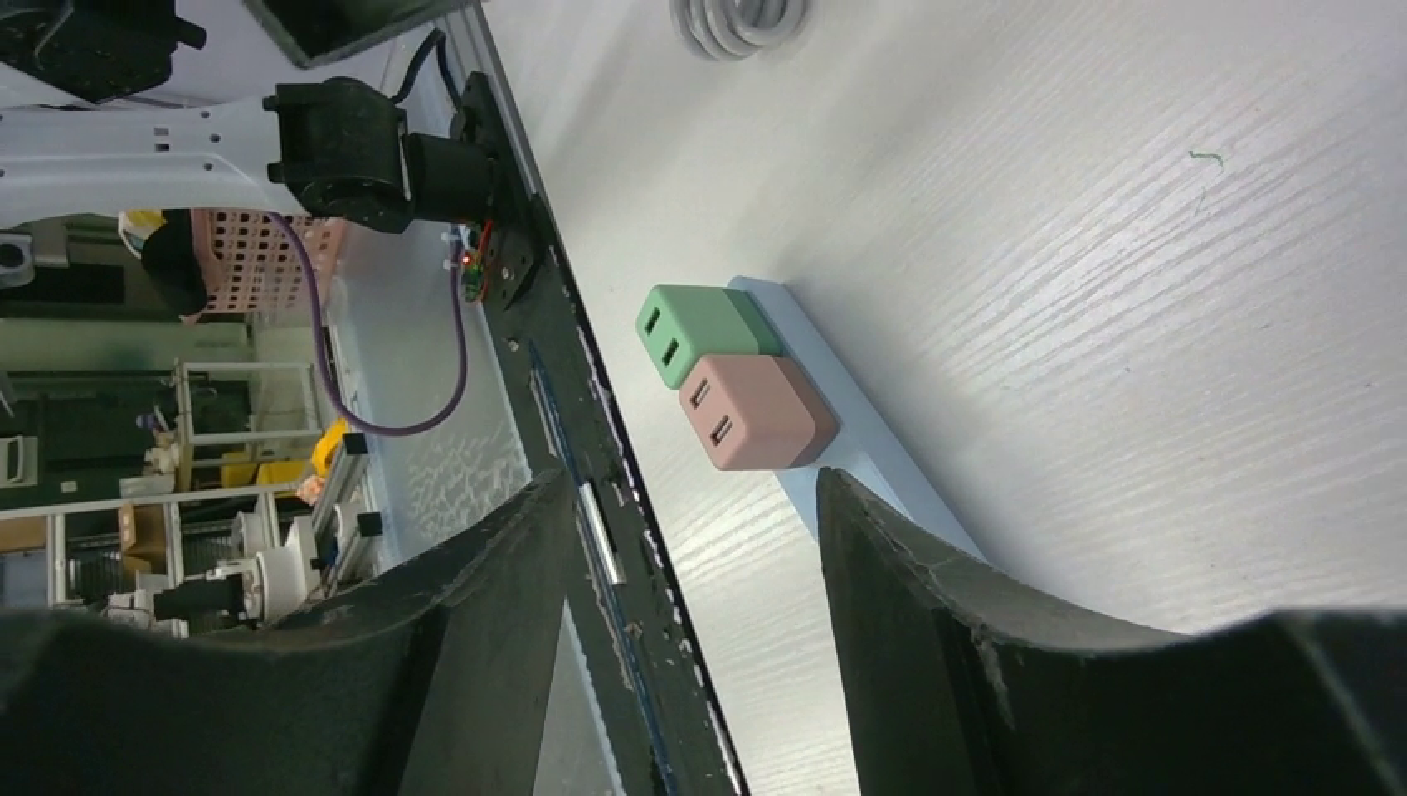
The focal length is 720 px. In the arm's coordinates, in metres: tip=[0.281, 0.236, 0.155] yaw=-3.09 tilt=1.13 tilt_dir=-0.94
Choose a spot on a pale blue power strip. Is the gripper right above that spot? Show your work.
Pale blue power strip: at (866, 451)
Spot straight below the gripper: (1023, 440)
Gap right in the image ≈ -0.046 m
Gap up in the image ≈ -0.006 m
Image right, in the arm's axes = (cos(yaw), sin(yaw)) = (cos(-3.09), sin(-3.09)) = (-0.999, -0.052)
Image up, in the arm's axes = (-sin(yaw), cos(yaw)) = (0.052, -0.999)
Move = gap right × image right + gap up × image up = -0.046 × (-0.999, -0.052) + (-0.006) × (0.052, -0.999) = (0.046, 0.008) m
New position = tip + move = (0.281, 0.236) + (0.046, 0.008) = (0.327, 0.244) m
Length of the move = √(0.046² + 0.008²) = 0.047 m
Lined up (within 0.02 m)? 0.047 ≥ 0.02, so no
